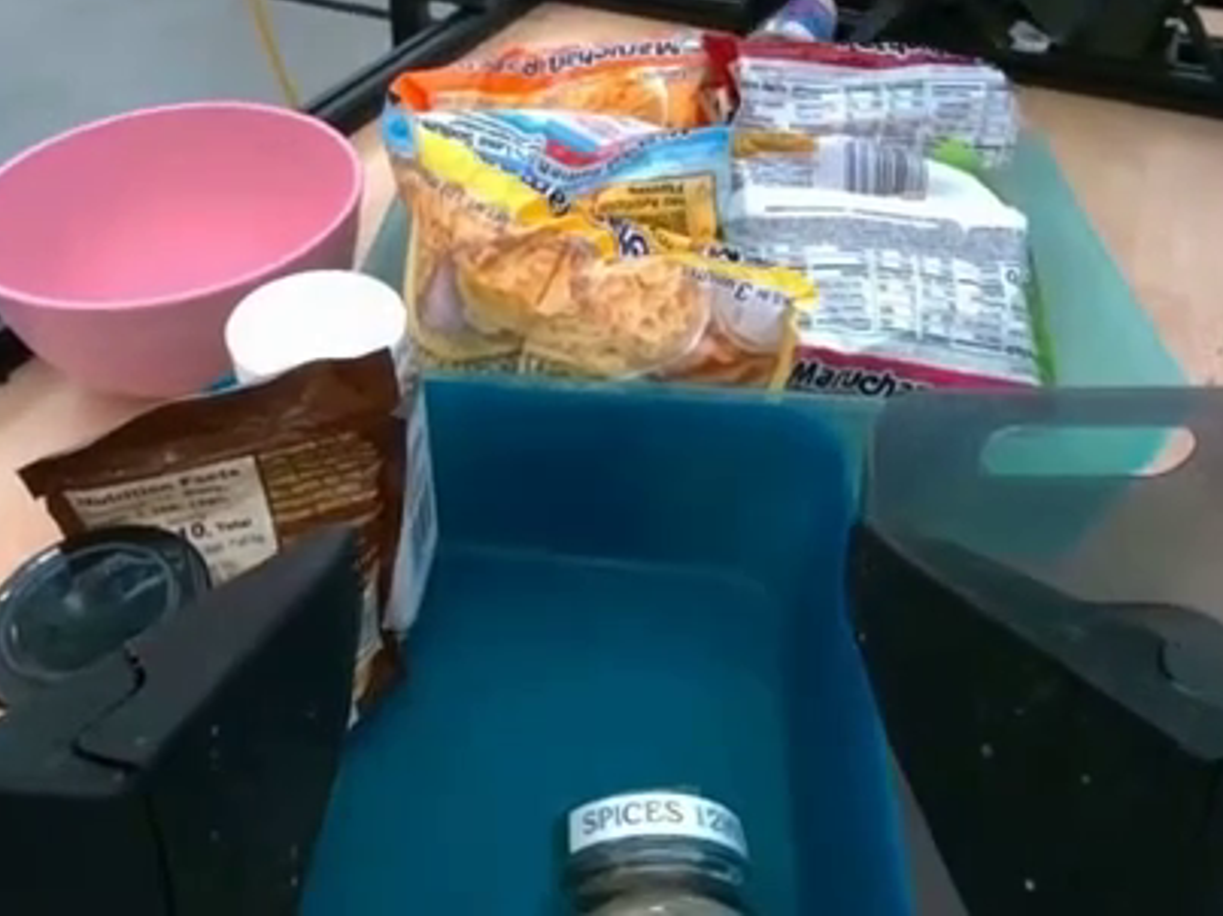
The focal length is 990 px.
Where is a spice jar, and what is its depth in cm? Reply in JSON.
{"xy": [657, 844], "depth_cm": 20.5}
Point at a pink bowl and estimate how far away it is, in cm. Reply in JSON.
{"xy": [159, 235], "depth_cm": 43.3}
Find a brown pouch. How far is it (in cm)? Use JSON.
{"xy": [232, 498], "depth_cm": 21.8}
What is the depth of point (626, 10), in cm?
68.4
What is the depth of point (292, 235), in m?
0.421
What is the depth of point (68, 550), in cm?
19.6
